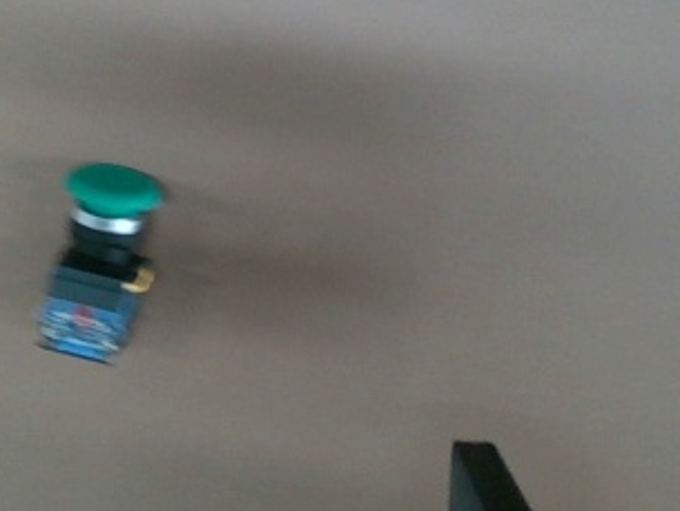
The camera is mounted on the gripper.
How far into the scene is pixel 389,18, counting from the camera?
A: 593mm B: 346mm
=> B
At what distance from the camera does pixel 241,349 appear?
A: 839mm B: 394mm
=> B
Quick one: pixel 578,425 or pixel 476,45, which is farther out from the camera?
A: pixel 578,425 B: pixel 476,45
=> A
